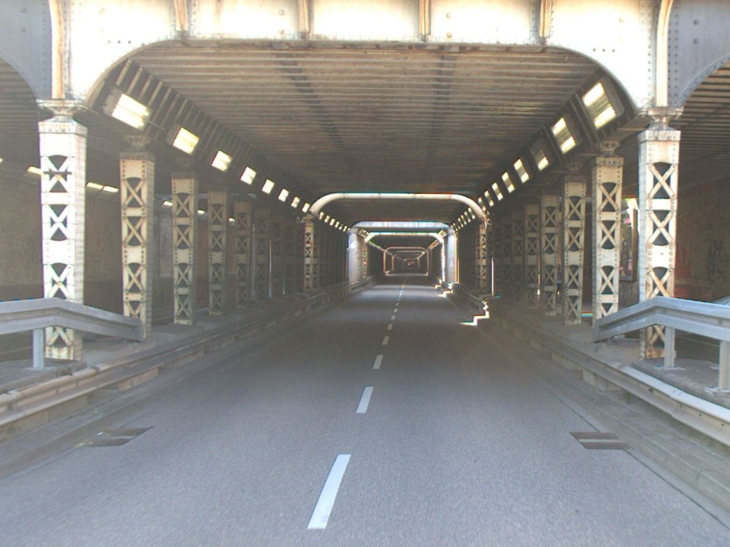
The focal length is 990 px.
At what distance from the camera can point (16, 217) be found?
27.5 metres

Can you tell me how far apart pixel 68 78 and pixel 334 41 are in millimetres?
3447

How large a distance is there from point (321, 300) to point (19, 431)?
32.6 m

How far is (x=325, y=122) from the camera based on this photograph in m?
20.4

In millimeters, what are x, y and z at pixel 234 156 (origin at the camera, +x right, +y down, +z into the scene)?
(-2935, -2529, 22775)

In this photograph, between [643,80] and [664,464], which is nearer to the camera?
[664,464]

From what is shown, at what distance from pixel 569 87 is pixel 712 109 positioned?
3.67 meters

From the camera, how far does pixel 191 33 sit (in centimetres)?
1308

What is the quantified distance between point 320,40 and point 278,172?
17196 mm

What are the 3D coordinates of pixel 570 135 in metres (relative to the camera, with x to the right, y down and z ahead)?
(3.67, -2.37, 17.43)

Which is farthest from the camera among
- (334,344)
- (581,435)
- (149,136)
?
(334,344)

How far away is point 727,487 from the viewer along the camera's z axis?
719cm

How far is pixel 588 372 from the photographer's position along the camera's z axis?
603 inches

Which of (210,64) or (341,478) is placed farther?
(210,64)

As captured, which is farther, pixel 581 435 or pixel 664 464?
pixel 581 435

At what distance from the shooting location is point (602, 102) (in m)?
14.4

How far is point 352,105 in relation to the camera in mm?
18143

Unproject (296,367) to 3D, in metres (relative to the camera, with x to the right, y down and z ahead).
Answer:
(-1.29, 1.71, 18.96)

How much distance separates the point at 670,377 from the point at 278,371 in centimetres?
918

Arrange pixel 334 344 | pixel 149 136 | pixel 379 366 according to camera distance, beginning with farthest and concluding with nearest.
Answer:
pixel 334 344, pixel 379 366, pixel 149 136

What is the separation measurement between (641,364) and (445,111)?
8124 millimetres

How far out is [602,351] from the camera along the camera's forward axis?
46.5 ft

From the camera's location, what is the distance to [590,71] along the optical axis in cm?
1452
